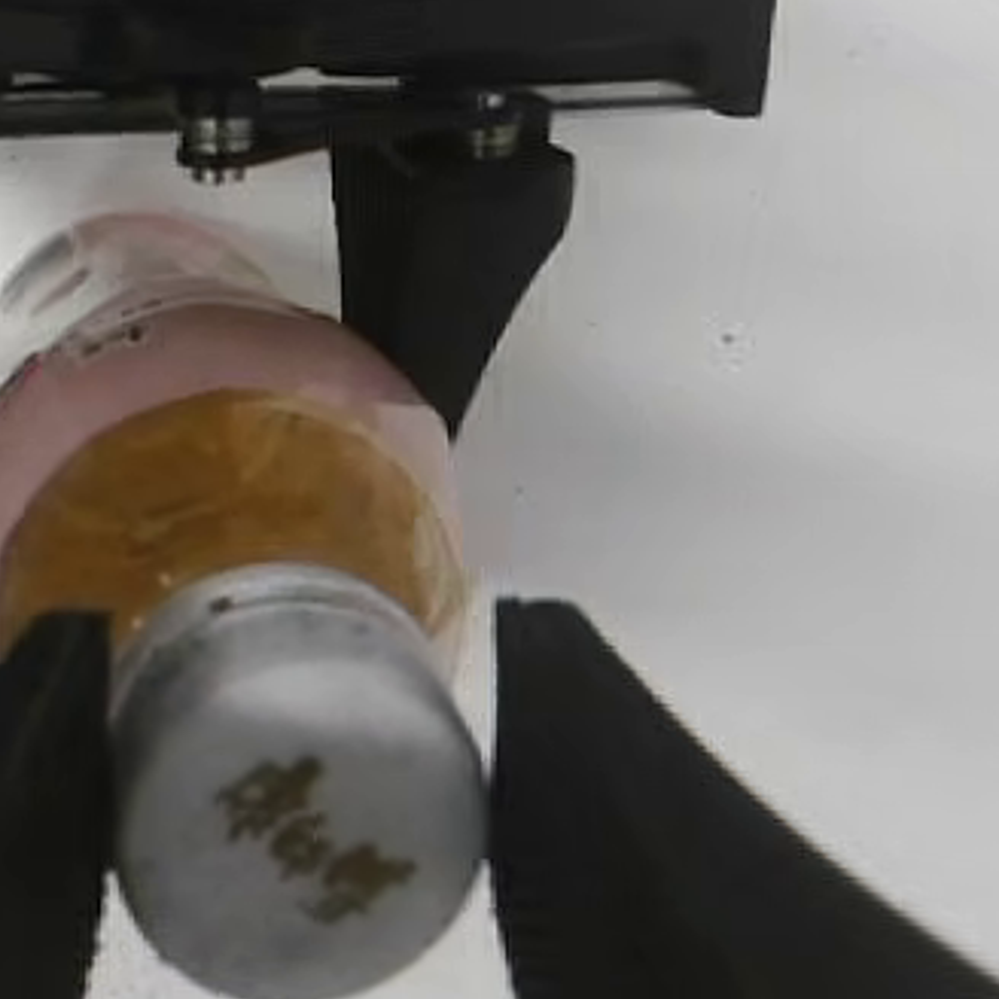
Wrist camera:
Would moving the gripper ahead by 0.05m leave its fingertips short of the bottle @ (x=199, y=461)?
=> no
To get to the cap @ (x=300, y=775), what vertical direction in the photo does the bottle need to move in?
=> down
